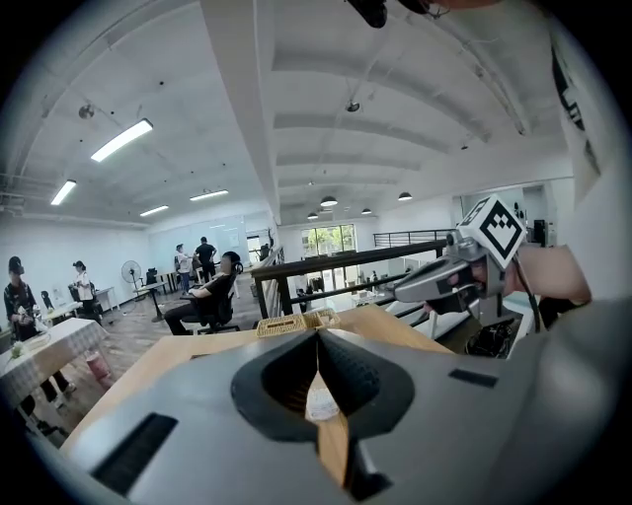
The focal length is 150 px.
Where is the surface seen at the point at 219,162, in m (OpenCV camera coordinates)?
(-2.699, -2.613, 3.377)

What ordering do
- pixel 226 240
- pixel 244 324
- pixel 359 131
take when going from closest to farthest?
pixel 244 324, pixel 359 131, pixel 226 240

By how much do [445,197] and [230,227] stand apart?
8.06m

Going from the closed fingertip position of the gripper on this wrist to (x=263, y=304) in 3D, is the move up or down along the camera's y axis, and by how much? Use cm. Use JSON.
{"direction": "down", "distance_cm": 26.3}

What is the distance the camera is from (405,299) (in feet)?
0.61

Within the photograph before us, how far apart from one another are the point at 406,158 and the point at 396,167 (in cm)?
47.8

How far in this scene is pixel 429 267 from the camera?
7.67 inches

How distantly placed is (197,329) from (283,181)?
4971 mm

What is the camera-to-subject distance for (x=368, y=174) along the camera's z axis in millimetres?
5022

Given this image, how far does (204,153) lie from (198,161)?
15.94 inches

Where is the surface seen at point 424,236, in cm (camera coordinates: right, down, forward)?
(441.4, -74.7, 525.1)

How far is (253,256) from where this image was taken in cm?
529.4

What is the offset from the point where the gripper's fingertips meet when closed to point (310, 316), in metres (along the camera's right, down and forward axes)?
(-0.029, 0.210, 0.496)

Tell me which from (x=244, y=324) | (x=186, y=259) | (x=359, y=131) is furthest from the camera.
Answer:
(x=186, y=259)

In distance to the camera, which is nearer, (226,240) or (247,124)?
(247,124)

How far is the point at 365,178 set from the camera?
5293 mm

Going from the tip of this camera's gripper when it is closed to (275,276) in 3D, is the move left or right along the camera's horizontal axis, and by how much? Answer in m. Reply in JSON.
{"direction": "left", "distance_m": 0.252}

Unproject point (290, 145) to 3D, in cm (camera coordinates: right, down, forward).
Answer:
(-64.2, -285.3, 334.6)

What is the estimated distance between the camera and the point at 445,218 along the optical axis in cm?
444.5

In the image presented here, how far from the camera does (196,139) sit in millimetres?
2240

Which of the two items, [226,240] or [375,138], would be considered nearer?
[375,138]

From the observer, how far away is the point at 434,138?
9.919 feet

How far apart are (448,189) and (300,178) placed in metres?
5.37

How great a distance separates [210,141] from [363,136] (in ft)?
12.41

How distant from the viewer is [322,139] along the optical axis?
3271 mm

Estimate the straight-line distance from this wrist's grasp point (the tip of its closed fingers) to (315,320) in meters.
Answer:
0.53

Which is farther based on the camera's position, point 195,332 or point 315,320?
point 195,332
